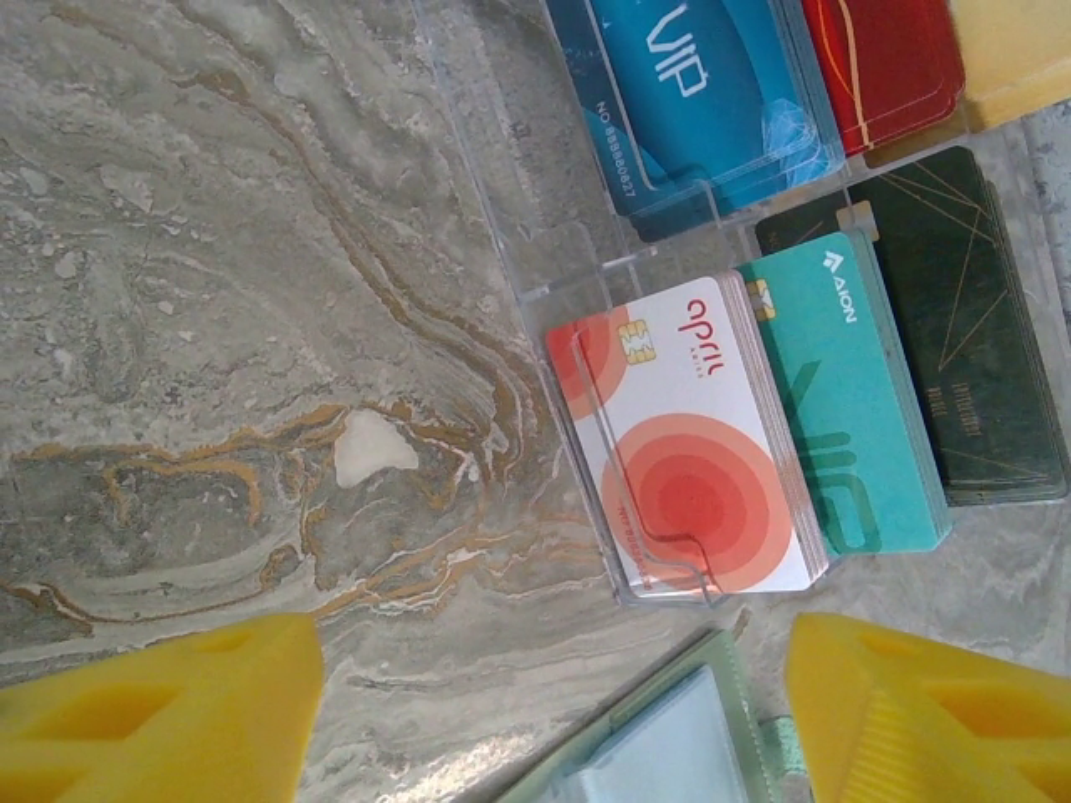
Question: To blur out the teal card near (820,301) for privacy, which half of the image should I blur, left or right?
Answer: right

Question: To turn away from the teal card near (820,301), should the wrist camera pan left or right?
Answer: left

